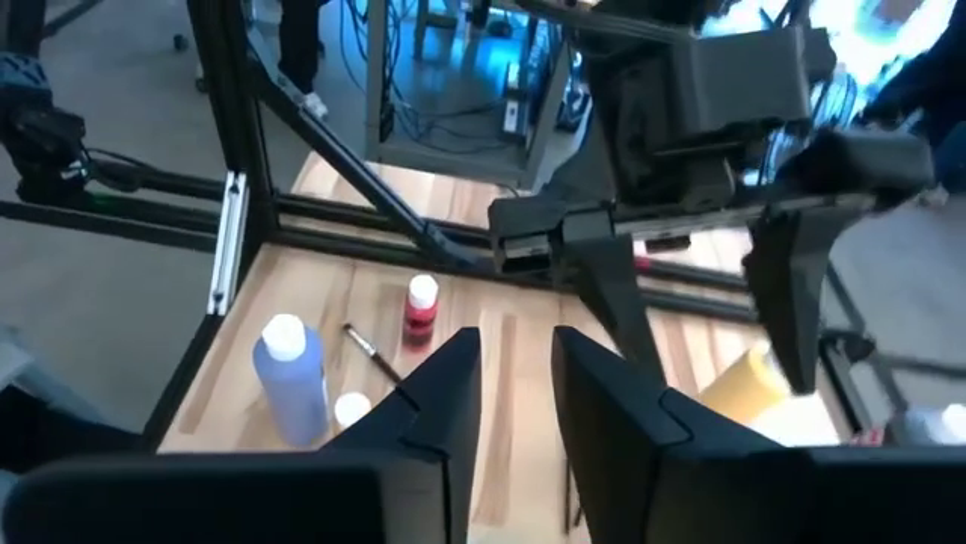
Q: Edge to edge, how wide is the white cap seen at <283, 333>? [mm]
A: It measures about 30 mm.
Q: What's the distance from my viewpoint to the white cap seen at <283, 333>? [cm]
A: Roughly 34.7 cm from the viewpoint.
